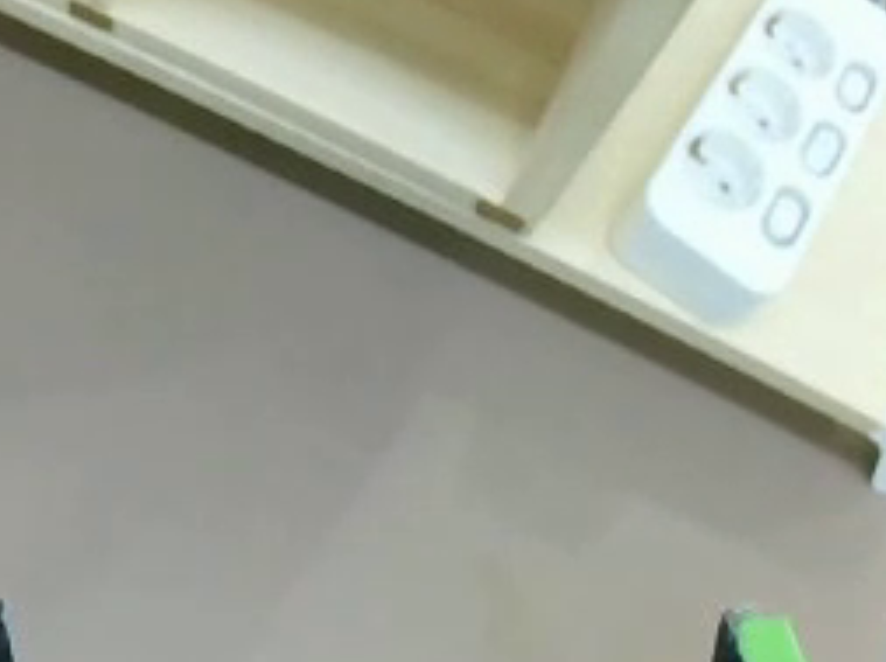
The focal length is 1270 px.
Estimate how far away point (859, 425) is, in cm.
51.8
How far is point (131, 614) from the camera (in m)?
0.495
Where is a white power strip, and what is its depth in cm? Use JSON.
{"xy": [723, 218], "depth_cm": 49.0}
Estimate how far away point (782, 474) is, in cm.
55.3
